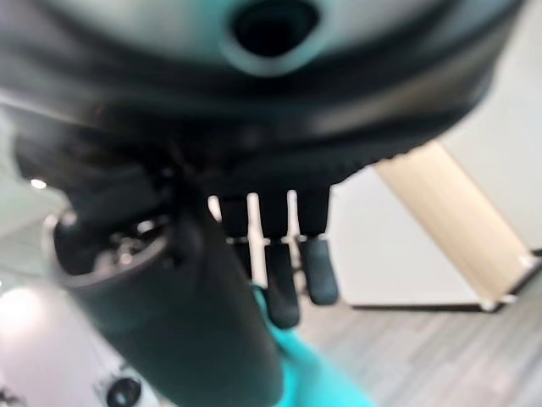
Please tell me the depth of point (101, 275) as seen from the camera. I need it in centimetres.
=> 6.1
What's the z-distance of point (297, 231) from the camera (centimetres)?
=> 14.4
Please report the distance between the lens and point (279, 220). I need it in centimetres.
=> 12.9
Estimate how far from the lens point (276, 264) is. I need it in centimetres.
=> 12.9
quick check: point (291, 265) or point (137, 53) closer to cam?
=> point (137, 53)
how far apart point (101, 275) and point (291, 265)
I need it in centimetres.
=> 8.8
